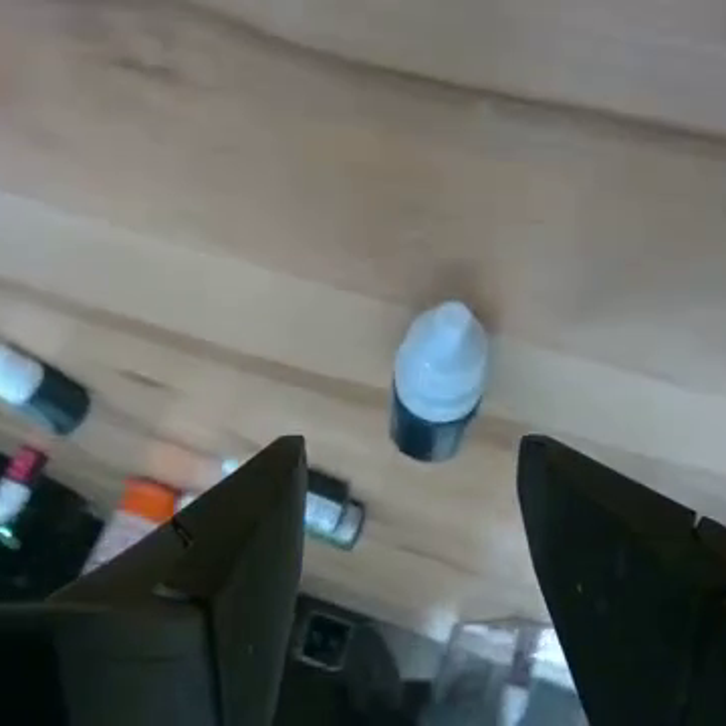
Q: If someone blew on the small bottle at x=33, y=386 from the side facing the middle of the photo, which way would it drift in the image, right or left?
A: Left.
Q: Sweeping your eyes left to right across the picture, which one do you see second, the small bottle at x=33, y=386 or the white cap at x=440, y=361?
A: The white cap.
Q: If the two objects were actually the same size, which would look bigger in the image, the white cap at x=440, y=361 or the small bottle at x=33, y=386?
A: The white cap.
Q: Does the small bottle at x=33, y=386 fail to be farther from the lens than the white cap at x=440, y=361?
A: No.
